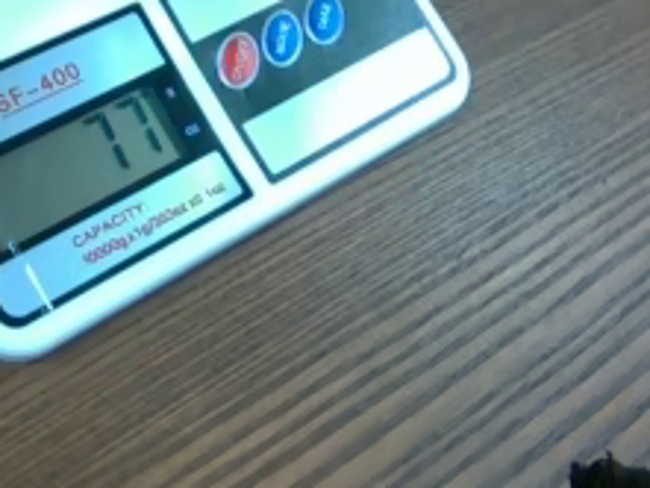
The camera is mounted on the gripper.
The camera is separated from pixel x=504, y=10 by 30.4 cm.
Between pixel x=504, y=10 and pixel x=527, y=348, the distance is 10.6 cm.
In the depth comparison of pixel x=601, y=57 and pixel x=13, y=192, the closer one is pixel x=13, y=192.
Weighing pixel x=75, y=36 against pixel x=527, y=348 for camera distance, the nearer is pixel x=75, y=36.
